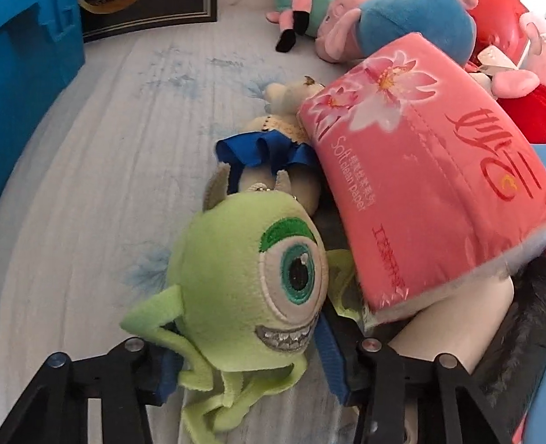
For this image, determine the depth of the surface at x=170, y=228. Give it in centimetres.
roughly 14.2 cm
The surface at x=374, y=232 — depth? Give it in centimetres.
roughly 9.3 cm
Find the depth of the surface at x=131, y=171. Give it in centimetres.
roughly 15.8 cm
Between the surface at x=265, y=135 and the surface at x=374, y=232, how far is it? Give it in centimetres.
roughly 7.5 cm
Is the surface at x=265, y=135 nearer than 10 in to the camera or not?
yes
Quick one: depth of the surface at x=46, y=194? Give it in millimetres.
roughly 138 mm
